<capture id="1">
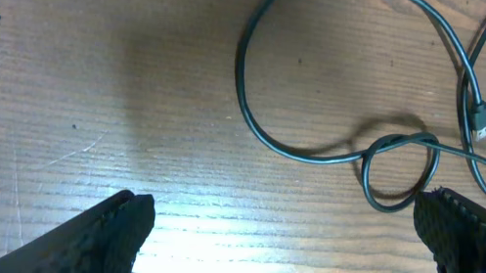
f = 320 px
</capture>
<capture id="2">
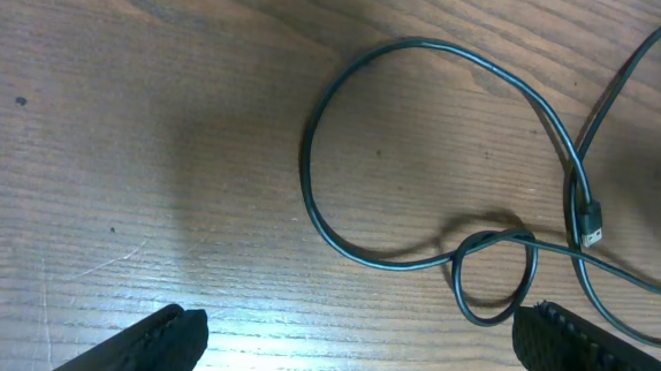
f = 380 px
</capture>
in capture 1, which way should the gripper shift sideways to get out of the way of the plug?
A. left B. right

A.

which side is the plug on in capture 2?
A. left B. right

B.

